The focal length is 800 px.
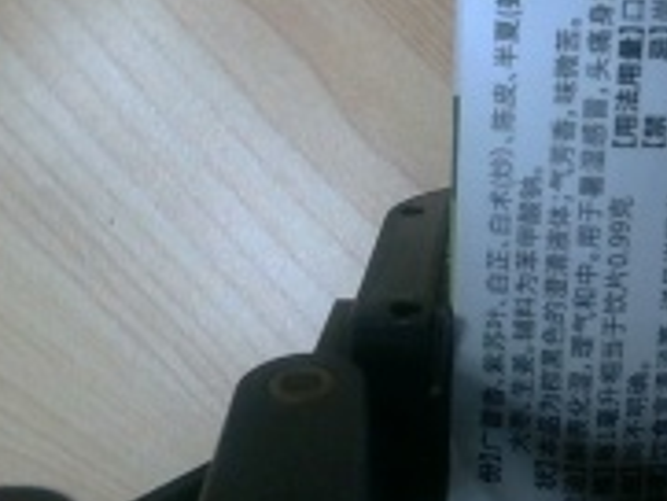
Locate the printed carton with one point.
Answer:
[631,1]

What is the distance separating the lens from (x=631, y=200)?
0.069 meters

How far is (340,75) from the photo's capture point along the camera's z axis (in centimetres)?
16.2

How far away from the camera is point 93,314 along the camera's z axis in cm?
18.4

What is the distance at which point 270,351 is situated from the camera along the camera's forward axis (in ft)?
0.587

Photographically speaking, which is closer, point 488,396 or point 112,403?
point 488,396

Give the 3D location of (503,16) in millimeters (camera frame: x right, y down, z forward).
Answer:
(15, -20, 68)

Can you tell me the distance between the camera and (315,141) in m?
0.166

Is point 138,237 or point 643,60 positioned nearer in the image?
point 643,60

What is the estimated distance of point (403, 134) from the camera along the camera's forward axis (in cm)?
16.2

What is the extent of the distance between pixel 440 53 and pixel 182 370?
0.288 ft

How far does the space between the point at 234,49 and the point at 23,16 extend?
42 millimetres

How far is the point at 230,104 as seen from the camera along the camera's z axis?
168 mm

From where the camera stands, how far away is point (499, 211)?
0.238 ft

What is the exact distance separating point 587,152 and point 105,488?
15.7 cm

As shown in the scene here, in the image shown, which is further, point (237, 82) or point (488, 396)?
point (237, 82)

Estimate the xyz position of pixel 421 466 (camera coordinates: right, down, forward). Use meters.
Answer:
(0.009, 0.021, 0.080)

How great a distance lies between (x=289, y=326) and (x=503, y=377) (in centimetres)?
10.4
